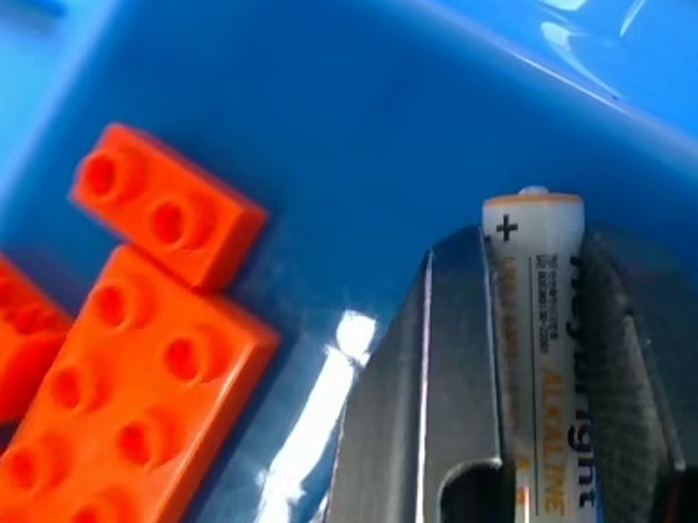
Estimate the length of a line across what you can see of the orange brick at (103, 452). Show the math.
Real size ≈ 3.0 cm
Opposite edges: (29, 411), (188, 499)
Size in pixels = sqrt((188 - 29)^2 + (499 - 411)^2) = 182 px
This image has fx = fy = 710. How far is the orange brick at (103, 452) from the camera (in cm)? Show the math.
Distance = focal length * real size / size in pixels = 710 * 3.0 / 182 = 11.7 cm
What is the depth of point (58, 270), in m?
0.127
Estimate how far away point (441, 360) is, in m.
0.067
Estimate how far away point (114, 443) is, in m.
0.108
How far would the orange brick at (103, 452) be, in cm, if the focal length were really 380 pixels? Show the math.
Distance = focal length * real size / size in pixels = 380 * 3.0 / 182 = 6.3 cm
